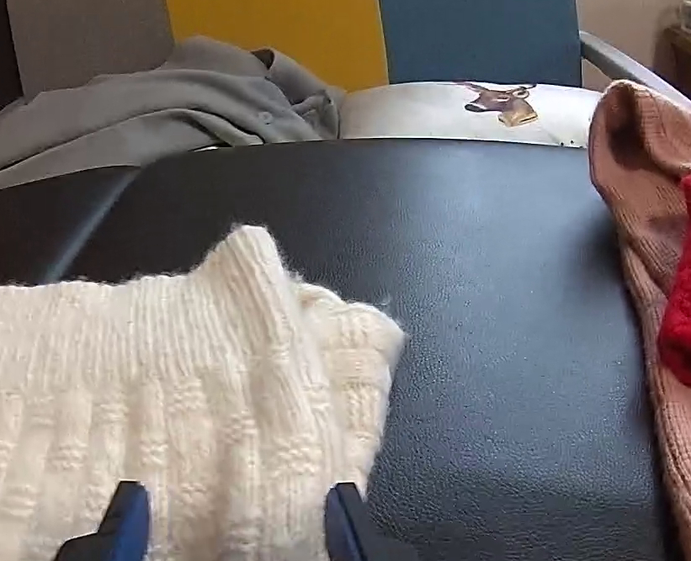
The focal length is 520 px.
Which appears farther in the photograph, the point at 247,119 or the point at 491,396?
the point at 247,119

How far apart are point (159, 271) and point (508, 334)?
0.218 metres

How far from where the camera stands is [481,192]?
37.6cm

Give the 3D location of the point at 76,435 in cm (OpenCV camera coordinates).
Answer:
(-9.6, 5.5, 16.1)

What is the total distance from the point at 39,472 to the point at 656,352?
281 millimetres

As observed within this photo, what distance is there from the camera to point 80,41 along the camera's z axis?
0.868 m

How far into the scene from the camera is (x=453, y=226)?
1.117 ft

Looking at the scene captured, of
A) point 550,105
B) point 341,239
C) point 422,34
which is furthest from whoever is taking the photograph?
point 422,34

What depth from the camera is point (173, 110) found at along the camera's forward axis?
70.5 centimetres

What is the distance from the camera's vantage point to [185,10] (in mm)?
837

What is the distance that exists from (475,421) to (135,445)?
143 mm

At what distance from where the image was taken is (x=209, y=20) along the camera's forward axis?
2.771ft

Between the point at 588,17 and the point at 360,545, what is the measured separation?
1.325m

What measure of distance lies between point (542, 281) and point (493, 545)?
0.166 meters

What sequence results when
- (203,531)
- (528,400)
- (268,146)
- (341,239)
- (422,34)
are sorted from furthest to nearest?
(422,34) → (268,146) → (341,239) → (528,400) → (203,531)

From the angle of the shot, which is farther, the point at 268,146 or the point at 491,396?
the point at 268,146

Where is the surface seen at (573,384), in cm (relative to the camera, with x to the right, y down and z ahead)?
(11.2, 4.6, 23.0)

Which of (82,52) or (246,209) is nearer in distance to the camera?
(246,209)

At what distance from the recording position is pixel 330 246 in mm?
330

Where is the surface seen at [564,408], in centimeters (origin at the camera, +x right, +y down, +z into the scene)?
(10.4, 5.4, 22.0)

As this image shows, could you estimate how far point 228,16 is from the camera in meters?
0.840

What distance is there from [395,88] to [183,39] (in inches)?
16.14

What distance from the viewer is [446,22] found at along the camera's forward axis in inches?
32.67
